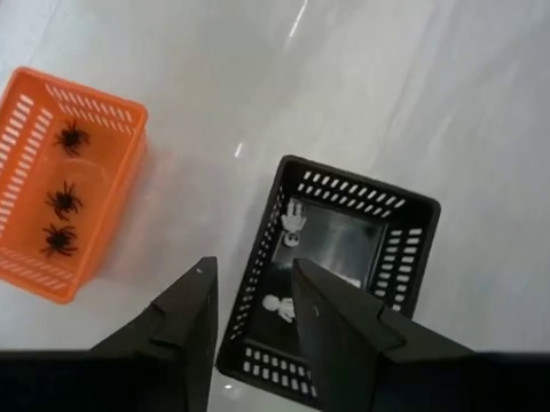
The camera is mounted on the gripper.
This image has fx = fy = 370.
Q1. Work out how far left or right the black tray located at (400,247) is from the claw. Use a full sentence.
A1. The left/right gap between the gripper fingers and the black tray located at (400,247) measures 11.9 cm right.

Q2. Is the fingertip distance to the orange tray located at (24,188) shorter than 60 cm? (yes/no)
A2. Yes

Q3. In gripper-forward terms, how far away is the black tray located at (400,247) from the tips? Use a full sentence.
A3. To be level with the black tray located at (400,247), the gripper must still advance 14.7 cm.

